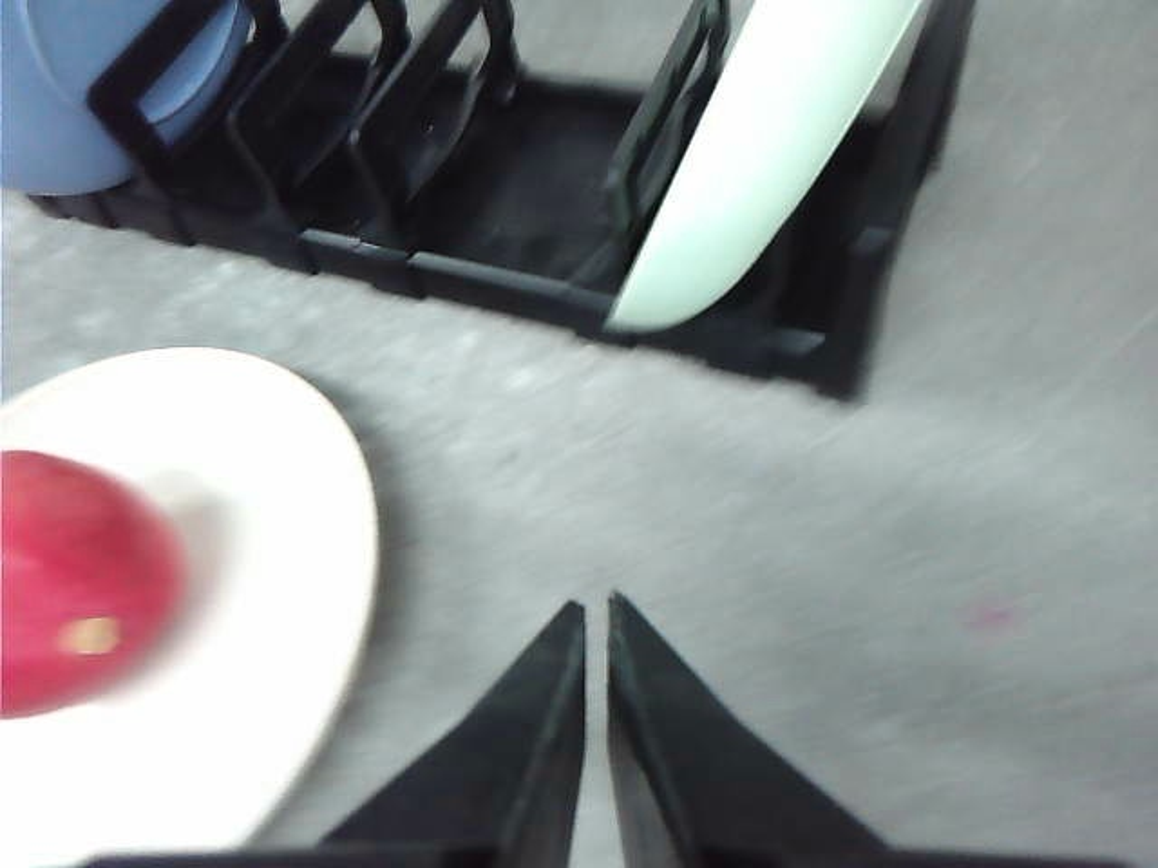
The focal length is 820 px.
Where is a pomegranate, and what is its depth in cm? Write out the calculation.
Location: (73, 583)
Endpoints: (92, 469), (92, 691)
Size in the image = 691 - 469 = 222 px
Actual size ≈ 6.4 cm
Depth = focal length × actual size / size in the image = 820 × 6.4 / 222 = 23.6 cm
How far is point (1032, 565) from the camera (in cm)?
23.5
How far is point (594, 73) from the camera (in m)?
0.378
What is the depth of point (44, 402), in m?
0.309
